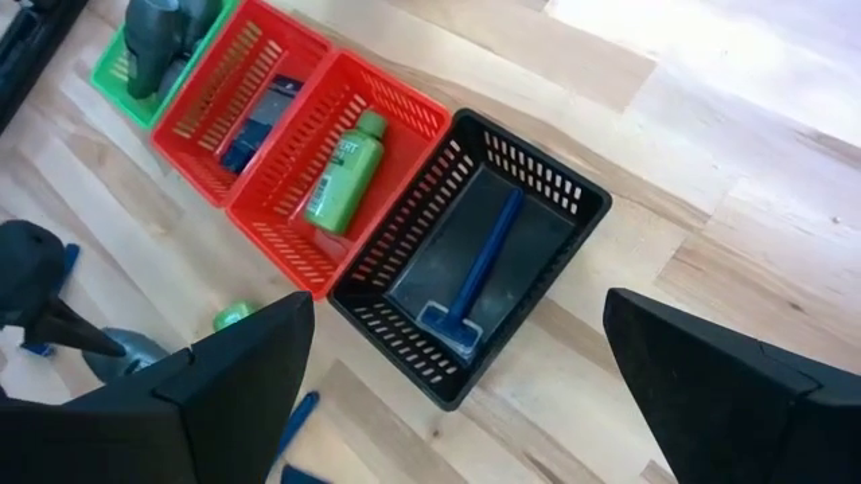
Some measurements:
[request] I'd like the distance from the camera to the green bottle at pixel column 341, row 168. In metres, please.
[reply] 0.334
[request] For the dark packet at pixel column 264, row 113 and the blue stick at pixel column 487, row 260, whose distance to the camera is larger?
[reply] dark packet
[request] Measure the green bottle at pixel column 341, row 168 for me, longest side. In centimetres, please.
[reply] 9.9
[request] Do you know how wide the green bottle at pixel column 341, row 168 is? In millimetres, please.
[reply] 35
